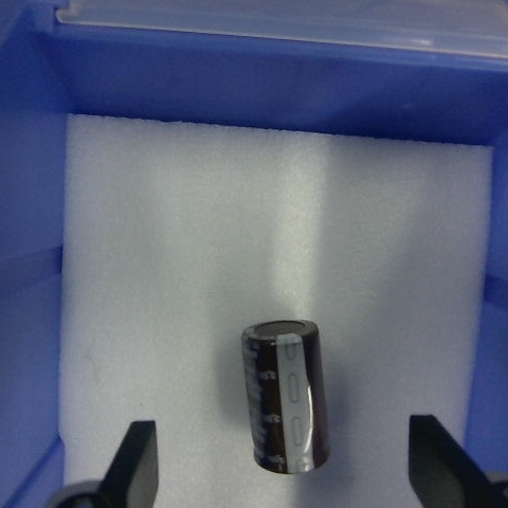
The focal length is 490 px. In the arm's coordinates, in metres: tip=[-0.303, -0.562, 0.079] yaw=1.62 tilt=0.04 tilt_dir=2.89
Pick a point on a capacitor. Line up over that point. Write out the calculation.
Capacitor: at (282, 351)
Where the gripper would land: (276, 410)
Error right in the image ≈ 0.002 m
Error up in the image ≈ 0.023 m
Image right, in the arm's axes = (cos(yaw), sin(yaw)) = (cos(1.62), sin(1.62)) = (-0.049, 0.999)
Image up, in the arm's axes = (-sin(yaw), cos(yaw)) = (-0.999, -0.049)
Move = error right · image right + error up · image up = 0.002 · (-0.049, 0.999) + 0.023 · (-0.999, -0.049) = (-0.023, 0.001) m
Goal = tip + move = (-0.303, -0.562) + (-0.023, 0.001) = (-0.326, -0.561) m
Distance to move = √((-0.023)² + 0.001²) = 0.023 m
Already lined up (within 0.02 m)? 0.023 ≥ 0.02, so no
